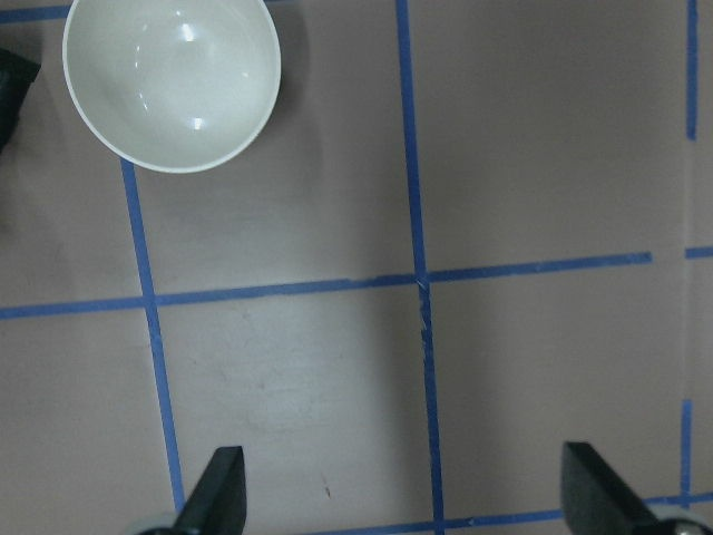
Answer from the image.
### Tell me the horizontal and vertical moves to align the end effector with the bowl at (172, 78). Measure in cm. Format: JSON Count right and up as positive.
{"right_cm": -16.9, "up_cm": 18.3}

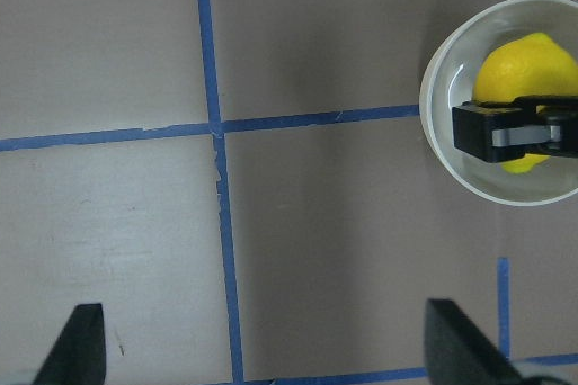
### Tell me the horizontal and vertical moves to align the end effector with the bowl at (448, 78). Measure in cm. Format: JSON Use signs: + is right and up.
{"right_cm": 17.5, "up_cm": 6.5}

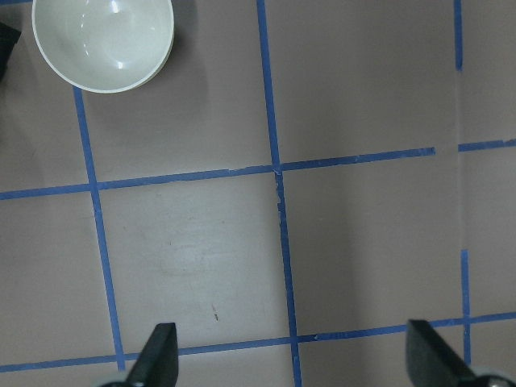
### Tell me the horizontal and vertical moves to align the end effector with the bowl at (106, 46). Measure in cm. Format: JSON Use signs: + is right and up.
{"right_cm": -20.5, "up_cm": 20.6}

